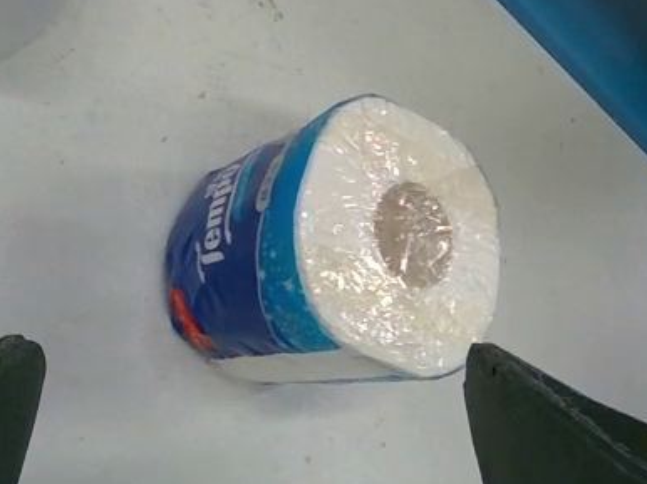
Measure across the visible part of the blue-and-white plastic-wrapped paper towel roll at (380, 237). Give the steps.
Real span ≈ 14.2 cm
Opposite edges: (169, 244), (497, 234)
Span in pixels = √((497 - 169)² + (244 - 234)²) = 328 px
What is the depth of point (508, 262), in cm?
47.6
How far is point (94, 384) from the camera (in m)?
0.31
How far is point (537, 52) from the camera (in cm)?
53.1
